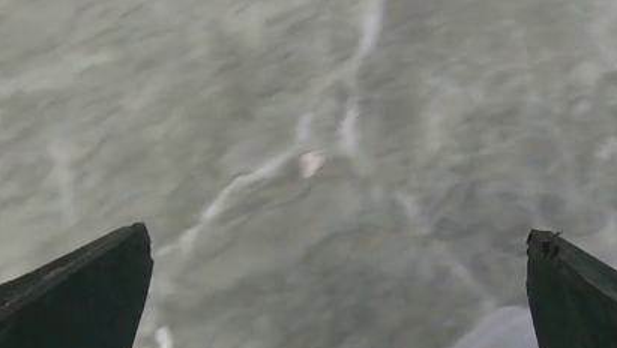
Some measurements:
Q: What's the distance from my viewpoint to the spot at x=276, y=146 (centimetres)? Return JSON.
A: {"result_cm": 22.5}
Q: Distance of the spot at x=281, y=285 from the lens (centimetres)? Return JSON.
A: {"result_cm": 21.5}
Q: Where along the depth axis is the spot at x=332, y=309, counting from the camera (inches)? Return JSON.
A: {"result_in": 8.5}
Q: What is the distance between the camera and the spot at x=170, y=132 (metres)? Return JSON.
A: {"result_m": 0.223}
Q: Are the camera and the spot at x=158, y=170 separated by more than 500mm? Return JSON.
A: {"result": false}
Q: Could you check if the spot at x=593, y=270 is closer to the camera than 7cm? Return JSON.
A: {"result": false}
